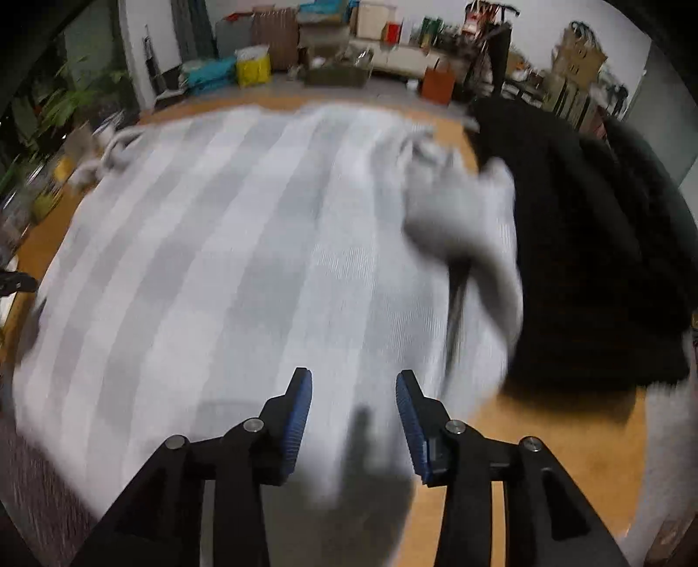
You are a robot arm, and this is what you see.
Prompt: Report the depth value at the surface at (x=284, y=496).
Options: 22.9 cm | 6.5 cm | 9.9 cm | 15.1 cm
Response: 9.9 cm

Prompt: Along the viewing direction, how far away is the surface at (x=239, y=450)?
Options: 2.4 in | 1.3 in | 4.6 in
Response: 2.4 in

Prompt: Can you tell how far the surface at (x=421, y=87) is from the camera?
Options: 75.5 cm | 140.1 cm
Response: 140.1 cm

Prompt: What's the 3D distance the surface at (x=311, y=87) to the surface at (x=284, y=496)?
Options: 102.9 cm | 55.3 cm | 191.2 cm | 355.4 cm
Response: 191.2 cm

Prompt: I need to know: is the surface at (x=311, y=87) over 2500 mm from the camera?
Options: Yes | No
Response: No

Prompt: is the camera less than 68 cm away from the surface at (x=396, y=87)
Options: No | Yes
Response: No

